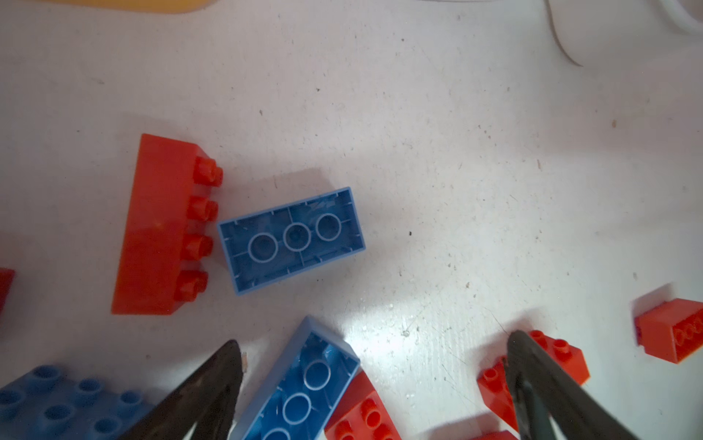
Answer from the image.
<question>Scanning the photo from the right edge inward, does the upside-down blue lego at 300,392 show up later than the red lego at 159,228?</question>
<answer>No</answer>
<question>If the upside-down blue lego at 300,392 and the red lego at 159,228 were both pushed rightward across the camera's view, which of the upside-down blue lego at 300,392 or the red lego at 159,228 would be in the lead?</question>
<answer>The upside-down blue lego</answer>
